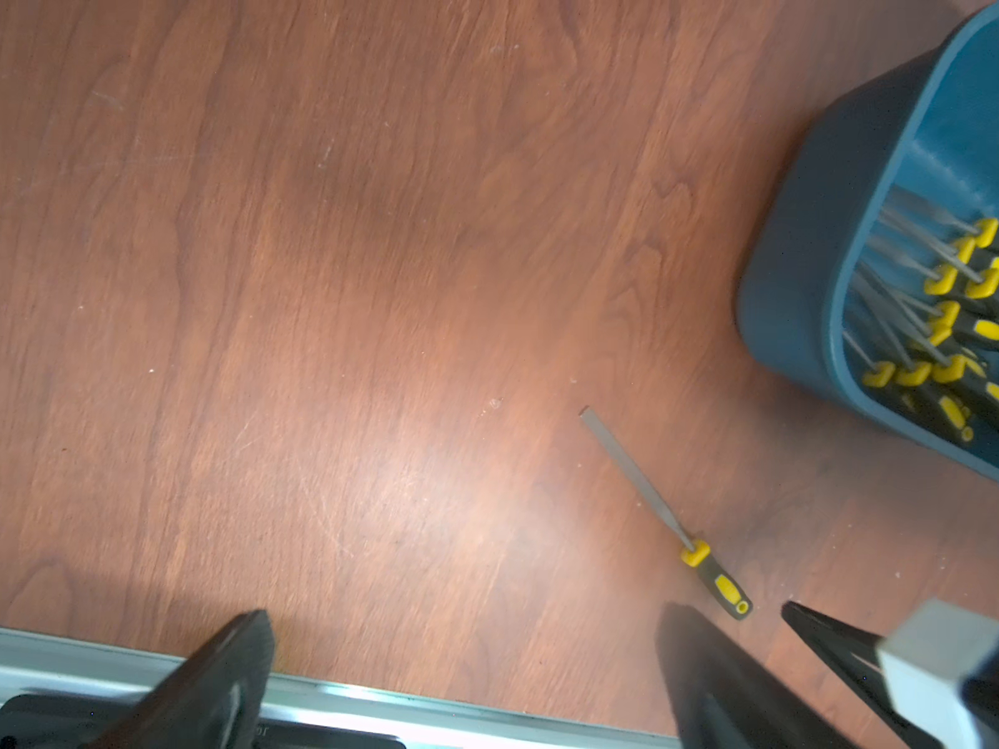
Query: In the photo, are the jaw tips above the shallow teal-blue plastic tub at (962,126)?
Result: No.
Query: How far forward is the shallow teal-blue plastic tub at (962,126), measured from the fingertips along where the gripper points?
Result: 20.0 centimeters.
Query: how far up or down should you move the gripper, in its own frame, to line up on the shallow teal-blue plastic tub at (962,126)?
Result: 10.3 centimeters up.
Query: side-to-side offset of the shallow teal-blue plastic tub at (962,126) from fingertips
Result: 26.8 centimeters right.
